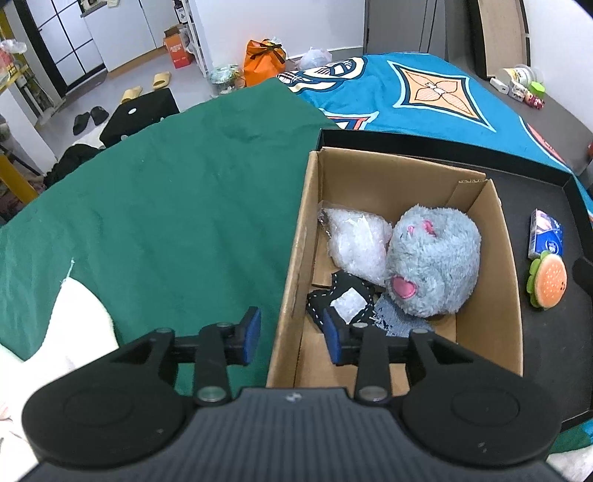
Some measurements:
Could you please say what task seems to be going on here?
The gripper seems to be moving items into or out of an open box.

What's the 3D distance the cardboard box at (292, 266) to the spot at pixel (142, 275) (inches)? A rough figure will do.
8 inches.

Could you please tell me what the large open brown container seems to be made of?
Corrugated cardboard

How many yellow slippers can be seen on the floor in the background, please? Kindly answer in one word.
Two

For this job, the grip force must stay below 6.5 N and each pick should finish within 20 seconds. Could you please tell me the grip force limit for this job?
Below 6.5 N

